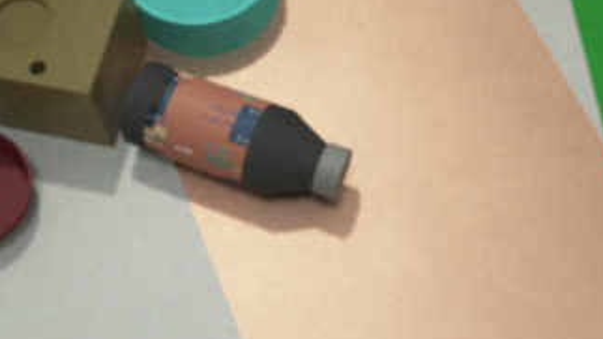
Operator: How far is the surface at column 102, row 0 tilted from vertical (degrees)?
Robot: 90°.
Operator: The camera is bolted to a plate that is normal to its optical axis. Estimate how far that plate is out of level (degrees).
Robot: 26°.
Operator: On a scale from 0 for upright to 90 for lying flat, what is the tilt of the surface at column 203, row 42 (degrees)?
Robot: 1°.
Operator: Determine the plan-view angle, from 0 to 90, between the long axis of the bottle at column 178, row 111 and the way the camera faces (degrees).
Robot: 66°.
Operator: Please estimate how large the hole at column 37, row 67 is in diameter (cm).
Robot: 0.9 cm.
